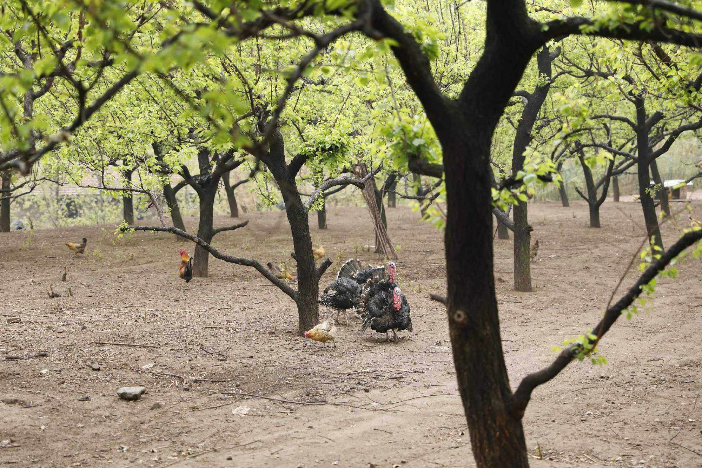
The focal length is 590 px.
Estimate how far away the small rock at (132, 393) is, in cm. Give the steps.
Edges: (116, 392), (145, 390)
Real span ~ 30.9 cm
Span in the image = sqrt((145 - 116)**2 + (392 - 390)**2) = 29 px
Distance = focal length * real span / span in the image = 590 * 30.9 / 29 = 628.7 cm
